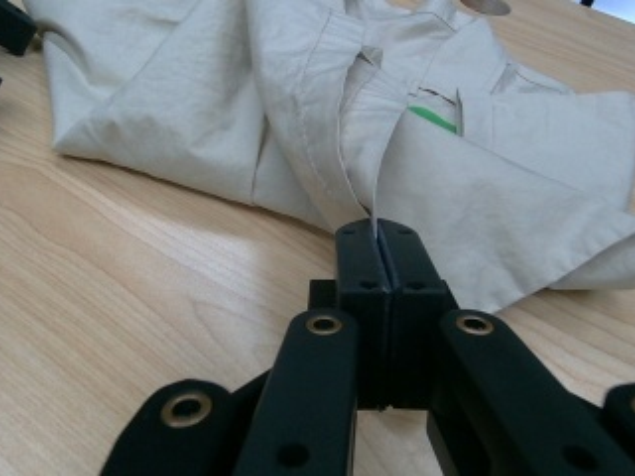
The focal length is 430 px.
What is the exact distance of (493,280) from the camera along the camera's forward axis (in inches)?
6.83

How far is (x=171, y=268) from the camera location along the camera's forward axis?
0.178 meters

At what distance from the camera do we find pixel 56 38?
24.4 centimetres

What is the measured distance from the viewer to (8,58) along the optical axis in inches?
9.90

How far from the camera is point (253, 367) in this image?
0.157m

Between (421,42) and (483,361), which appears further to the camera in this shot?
(421,42)

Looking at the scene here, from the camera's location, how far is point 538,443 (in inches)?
1.91

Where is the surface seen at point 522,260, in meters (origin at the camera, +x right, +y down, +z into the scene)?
(0.083, 0.009, 0.171)

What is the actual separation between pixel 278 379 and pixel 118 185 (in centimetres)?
17.2

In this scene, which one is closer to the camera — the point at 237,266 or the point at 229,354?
the point at 229,354

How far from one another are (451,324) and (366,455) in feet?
0.295

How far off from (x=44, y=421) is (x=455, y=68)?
0.300m

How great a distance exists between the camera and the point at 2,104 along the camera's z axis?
22.7 cm

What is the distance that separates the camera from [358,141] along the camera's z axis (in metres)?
0.141

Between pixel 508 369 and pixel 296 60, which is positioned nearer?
pixel 508 369

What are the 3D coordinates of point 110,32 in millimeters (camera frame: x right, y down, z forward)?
(-116, -115, 243)

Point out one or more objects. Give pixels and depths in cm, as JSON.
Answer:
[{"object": "shirt", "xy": [465, 209], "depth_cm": 17.3}]

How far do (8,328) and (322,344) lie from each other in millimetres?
141
